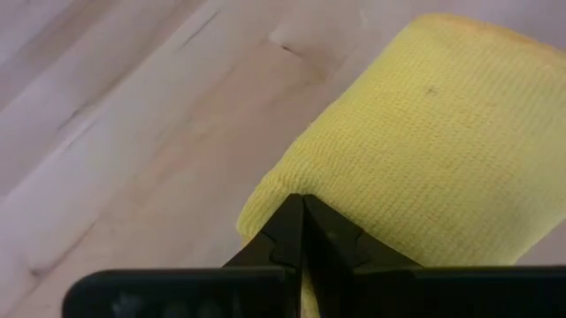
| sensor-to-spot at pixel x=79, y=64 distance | 5.8 in |
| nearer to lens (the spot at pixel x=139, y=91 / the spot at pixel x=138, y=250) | the spot at pixel x=138, y=250 |
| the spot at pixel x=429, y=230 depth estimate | 3.5 in |
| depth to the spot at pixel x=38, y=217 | 4.8 in |
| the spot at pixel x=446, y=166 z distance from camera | 3.6 in |
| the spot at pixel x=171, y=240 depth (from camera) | 4.5 in |
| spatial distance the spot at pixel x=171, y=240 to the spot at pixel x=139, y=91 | 2.9 in |
